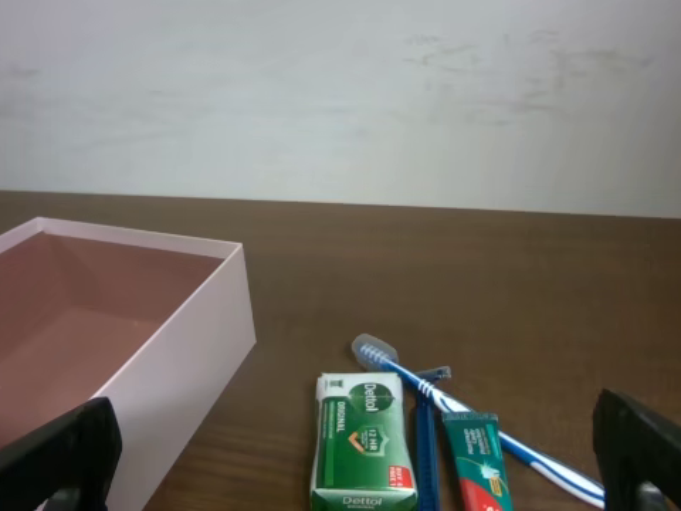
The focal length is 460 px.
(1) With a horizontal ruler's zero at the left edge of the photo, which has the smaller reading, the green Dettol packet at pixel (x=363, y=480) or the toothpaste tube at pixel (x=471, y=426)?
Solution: The green Dettol packet.
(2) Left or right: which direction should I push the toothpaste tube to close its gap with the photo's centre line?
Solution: Left.
